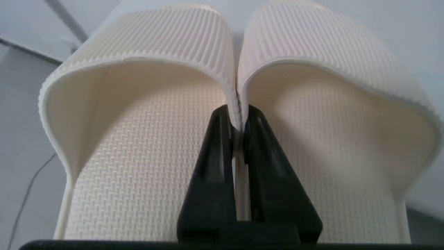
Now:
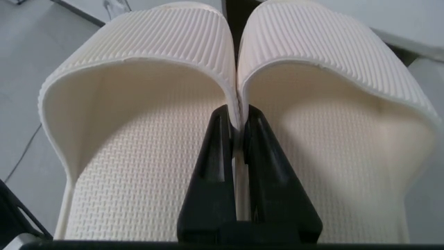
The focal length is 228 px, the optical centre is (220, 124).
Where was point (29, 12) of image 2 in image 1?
out of view
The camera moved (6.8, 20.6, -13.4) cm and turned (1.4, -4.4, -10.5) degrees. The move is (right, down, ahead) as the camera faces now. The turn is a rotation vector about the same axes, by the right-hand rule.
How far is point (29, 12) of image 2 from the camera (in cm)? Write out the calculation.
Match in image 1: out of view, so can't triangulate
Estimated depth ≈ 142.5 cm
